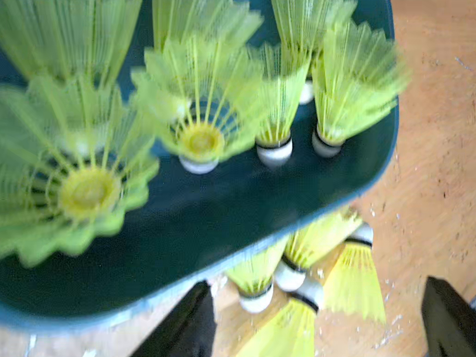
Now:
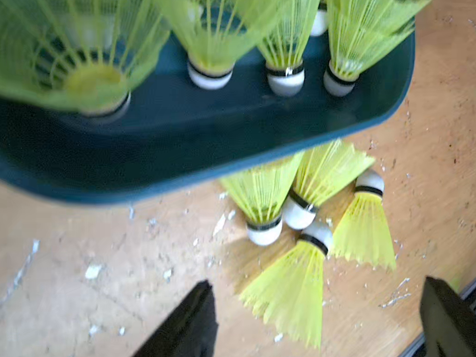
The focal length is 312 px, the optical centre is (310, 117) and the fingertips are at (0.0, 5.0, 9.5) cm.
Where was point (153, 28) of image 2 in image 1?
[142, 145]
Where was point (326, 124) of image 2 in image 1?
[317, 198]
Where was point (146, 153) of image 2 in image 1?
[137, 247]
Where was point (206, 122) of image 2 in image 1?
[196, 200]
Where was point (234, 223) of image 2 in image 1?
[227, 288]
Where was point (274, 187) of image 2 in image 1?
[265, 263]
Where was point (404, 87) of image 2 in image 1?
[391, 148]
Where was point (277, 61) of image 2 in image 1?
[266, 138]
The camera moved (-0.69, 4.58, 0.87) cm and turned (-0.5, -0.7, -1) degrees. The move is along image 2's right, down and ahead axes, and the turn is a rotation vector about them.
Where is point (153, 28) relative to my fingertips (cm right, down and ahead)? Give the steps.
In image 1: (142, 145)
Lens distortion: small
Corrected for the turn = (142, 145) rotated by (0.5, 0.7, 1) degrees = (147, 139)
Shift in y = 139 - 28 = 111 px
Pixels from centre = 139 - 117 = 22 px
Depth = (focal length * move down - pixels from centre * move ahead) / shift = (312 * 4.58 - 22 * 0.87) / 111 = (1428.96 - 19.14) / 111 = 1409.82 / 111 = 12.7 cm
Right of the camera ~ -6.4 cm
Down from the camera ~ -3.4 cm
From the fingertips = (right, down, depth) - fingertips = (-6.4, -3.4, 12.7) - (0.0, 5.0, 9.5) = (-6.4, -8.4, 3.2) cm
Between the fingers? no
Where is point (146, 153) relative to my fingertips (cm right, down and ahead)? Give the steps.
In image 1: (137, 247)
Lens distortion: small, but non-square pixels can throw off triangulation
Estimated depth ~ 16.6 cm
Right of the camera = (x - centre x) * depth / focal length = (146 - 310) * 16.6 / 312 = -8.7 cm
Down from the camera = (y - centre y) * depth / focal length = (153 - 117) * 16.6 / 312 = 1.9 cm
From the fingertips = (right, down, depth) - fingertips = (-8.7, 1.9, 16.6) - (0.0, 5.0, 9.5) = (-8.7, -3.1, 7.1) cm
Between the fingers? no
